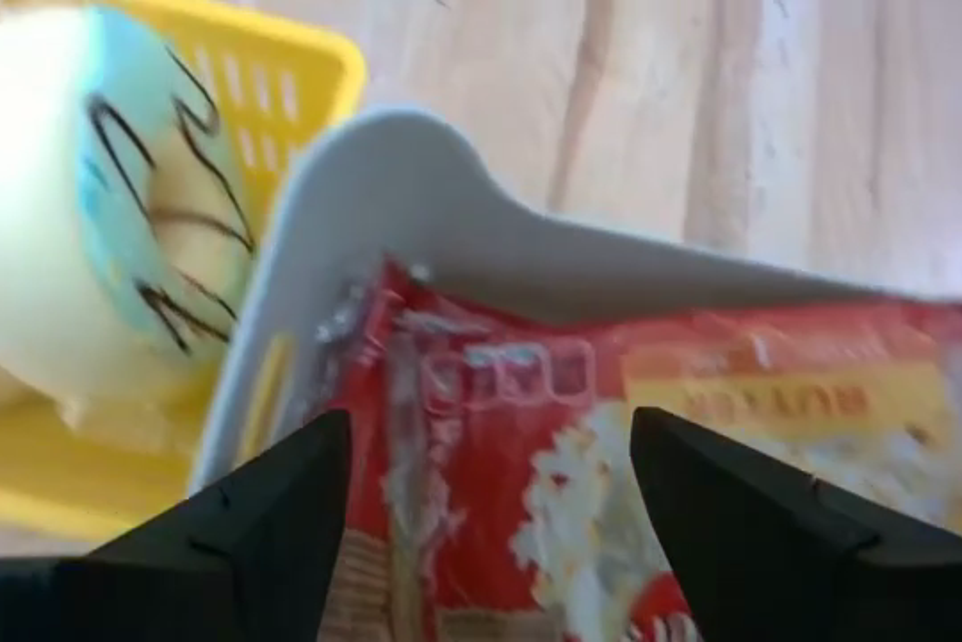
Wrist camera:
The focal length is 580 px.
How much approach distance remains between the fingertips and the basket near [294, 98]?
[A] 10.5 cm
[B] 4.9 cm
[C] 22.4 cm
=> B
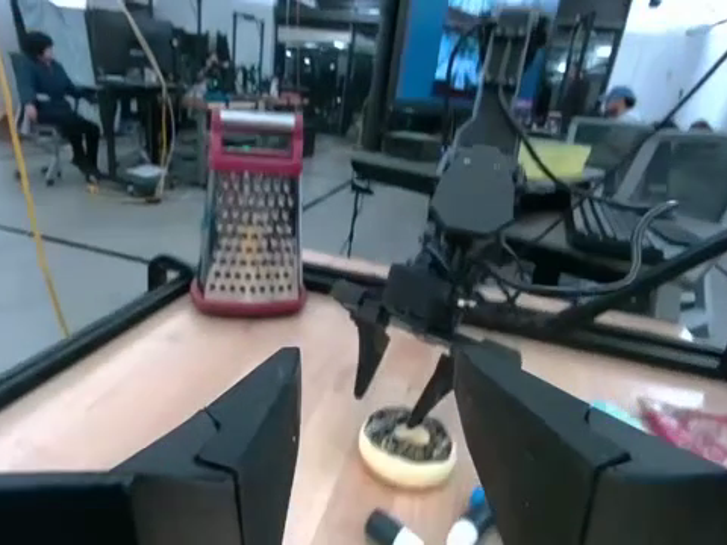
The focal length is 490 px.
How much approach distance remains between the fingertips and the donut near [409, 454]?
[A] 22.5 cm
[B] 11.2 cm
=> A
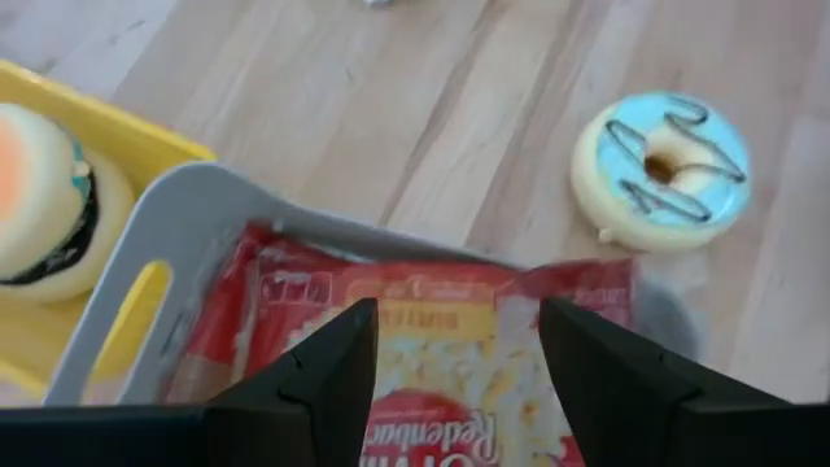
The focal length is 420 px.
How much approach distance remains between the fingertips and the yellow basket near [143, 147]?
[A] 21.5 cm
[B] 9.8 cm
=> B
